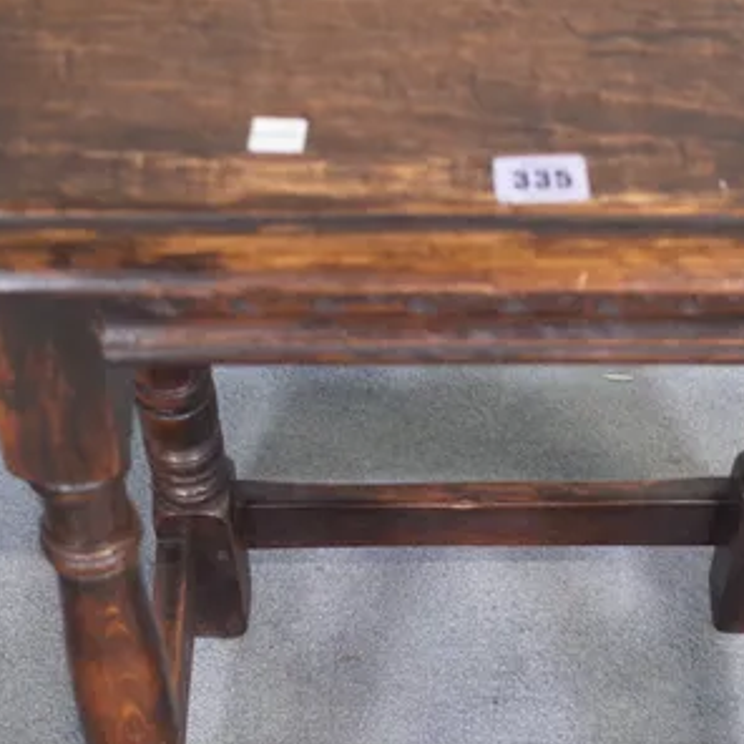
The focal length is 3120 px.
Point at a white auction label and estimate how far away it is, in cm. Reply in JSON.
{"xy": [541, 179], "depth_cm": 106.0}
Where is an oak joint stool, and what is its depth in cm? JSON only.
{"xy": [514, 212], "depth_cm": 105.0}
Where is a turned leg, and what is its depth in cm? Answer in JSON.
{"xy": [106, 647], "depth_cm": 118.8}
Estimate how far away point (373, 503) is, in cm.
149.9
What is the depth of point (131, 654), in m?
1.197
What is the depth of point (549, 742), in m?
1.493
